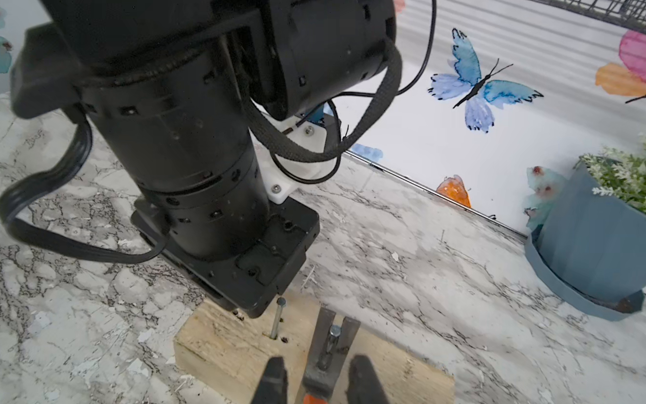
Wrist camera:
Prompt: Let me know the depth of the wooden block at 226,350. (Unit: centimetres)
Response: 23.4

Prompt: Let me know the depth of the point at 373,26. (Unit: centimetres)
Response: 13.1

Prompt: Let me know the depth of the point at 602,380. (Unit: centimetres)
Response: 34.2

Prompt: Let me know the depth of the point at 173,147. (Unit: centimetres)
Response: 10.8

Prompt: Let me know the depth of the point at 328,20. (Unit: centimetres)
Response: 11.8

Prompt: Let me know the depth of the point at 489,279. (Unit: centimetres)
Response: 40.6

